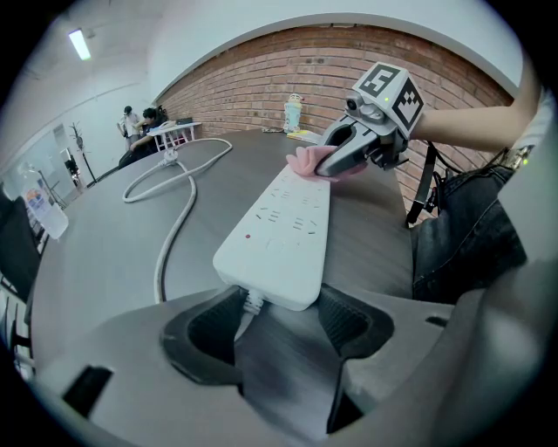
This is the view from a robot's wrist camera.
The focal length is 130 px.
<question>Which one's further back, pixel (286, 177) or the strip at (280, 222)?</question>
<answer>Pixel (286, 177), it's more distant.</answer>
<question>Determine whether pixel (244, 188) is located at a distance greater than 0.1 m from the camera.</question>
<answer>yes</answer>
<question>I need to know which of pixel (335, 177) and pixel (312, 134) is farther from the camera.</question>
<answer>The more distant is pixel (312, 134).</answer>
